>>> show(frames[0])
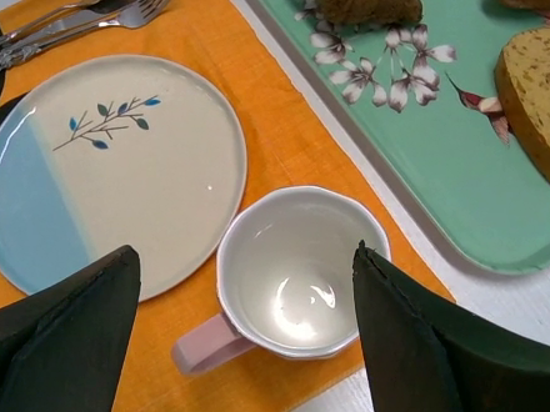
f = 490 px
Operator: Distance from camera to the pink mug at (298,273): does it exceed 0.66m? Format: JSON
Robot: {"answer": false}
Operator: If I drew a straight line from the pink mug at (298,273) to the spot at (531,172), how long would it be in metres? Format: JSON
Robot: {"answer_m": 0.184}
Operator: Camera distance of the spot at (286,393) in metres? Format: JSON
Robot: {"answer_m": 0.308}
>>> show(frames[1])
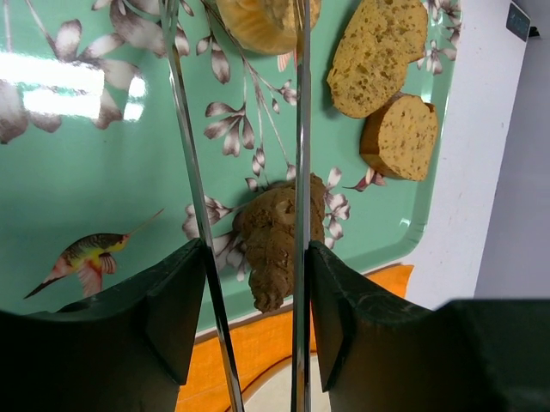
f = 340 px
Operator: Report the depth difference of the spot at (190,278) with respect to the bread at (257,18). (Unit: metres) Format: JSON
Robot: {"answer_m": -0.069}
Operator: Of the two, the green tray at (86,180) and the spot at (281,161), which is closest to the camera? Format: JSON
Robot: {"answer": "green tray at (86,180)"}
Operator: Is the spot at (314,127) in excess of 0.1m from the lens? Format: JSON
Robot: {"answer": true}
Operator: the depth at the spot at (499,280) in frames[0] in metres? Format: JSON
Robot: {"answer_m": 0.329}
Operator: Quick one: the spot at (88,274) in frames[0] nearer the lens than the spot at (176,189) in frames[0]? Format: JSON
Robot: {"answer": true}
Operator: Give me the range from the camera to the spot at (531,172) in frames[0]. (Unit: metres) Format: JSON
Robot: {"answer_m": 0.352}
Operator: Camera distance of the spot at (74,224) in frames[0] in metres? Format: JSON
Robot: {"answer_m": 0.358}
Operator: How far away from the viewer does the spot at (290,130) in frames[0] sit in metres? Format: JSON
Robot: {"answer_m": 0.373}
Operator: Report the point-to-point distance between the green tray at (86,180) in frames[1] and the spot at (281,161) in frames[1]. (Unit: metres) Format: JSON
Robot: {"answer_m": 0.140}
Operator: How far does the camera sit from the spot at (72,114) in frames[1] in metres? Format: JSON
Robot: {"answer_m": 0.171}
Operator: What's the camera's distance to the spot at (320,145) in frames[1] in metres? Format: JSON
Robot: {"answer_m": 0.292}
